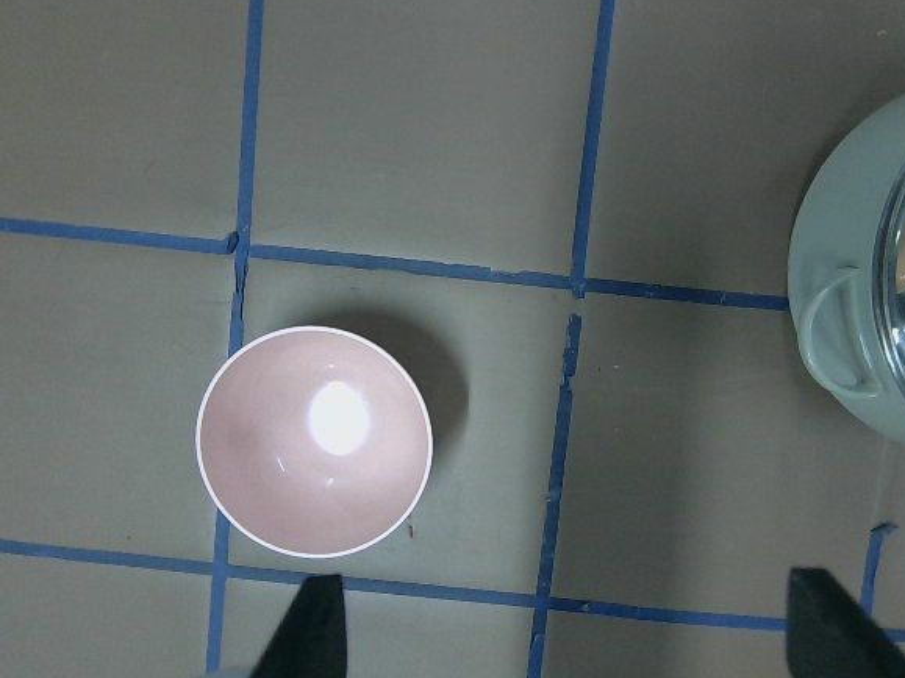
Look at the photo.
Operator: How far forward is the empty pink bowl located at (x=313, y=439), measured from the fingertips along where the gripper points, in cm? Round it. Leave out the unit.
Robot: 35
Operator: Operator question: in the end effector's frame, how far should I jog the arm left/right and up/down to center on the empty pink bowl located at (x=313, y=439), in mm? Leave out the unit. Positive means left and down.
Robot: (+152, +61)
